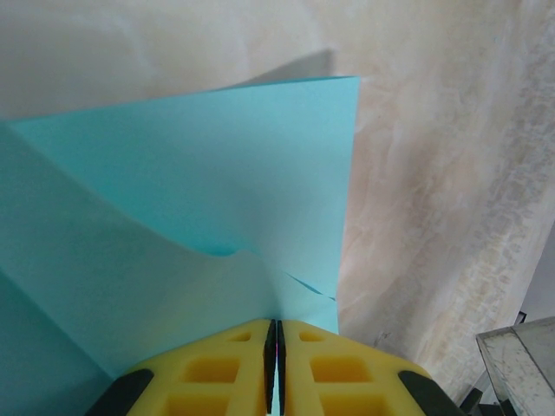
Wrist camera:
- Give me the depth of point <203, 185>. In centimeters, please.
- Maybe 6.5 cm.
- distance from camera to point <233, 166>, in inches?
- About 2.7 in from the camera.
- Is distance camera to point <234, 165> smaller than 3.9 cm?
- No.
